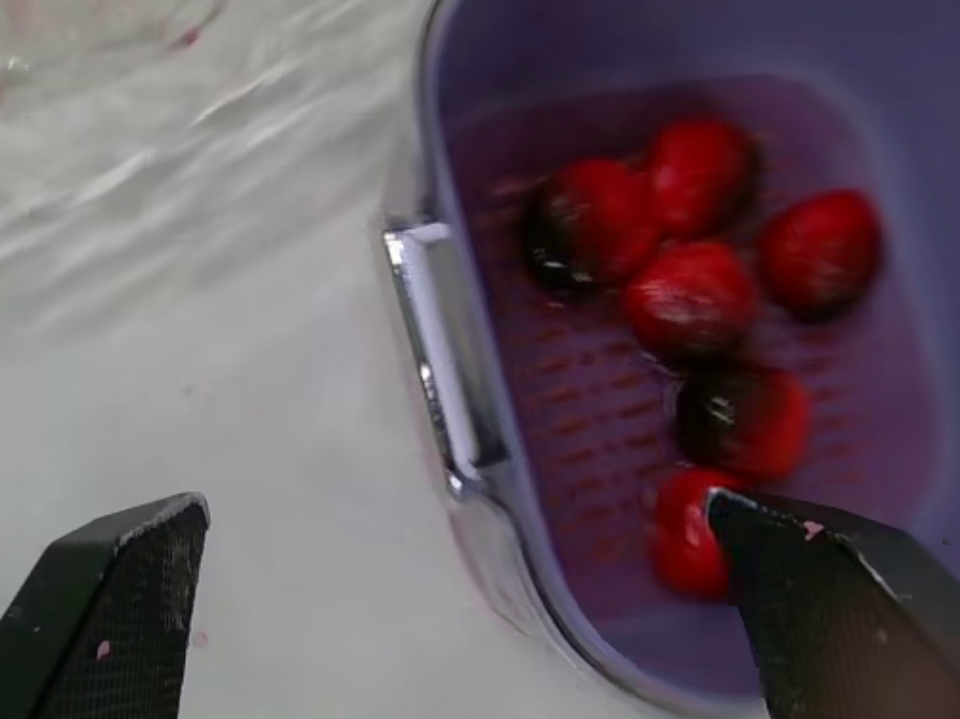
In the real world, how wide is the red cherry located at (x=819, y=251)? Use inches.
about 1.2 inches

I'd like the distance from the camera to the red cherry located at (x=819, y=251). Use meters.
about 0.183 meters

